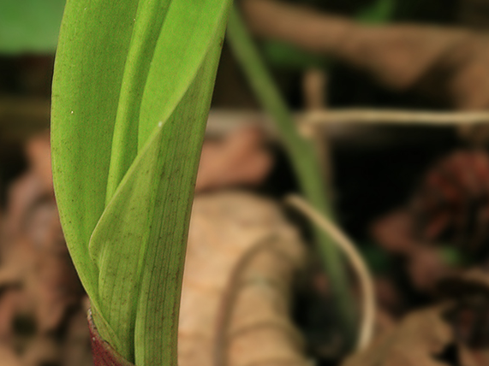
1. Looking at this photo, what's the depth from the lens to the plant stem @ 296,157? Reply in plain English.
I'd estimate 35.8 cm.
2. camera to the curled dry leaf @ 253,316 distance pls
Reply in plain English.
That's 33.1 cm.
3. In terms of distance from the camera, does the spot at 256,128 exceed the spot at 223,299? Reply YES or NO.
YES.
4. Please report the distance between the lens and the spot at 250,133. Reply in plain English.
Close to 39.0 cm.
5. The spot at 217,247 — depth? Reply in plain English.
Estimated at 34.9 cm.
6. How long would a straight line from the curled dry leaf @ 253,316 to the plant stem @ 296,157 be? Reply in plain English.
About 4.3 cm.
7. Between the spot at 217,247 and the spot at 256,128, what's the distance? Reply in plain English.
Around 5.0 cm, point to point.
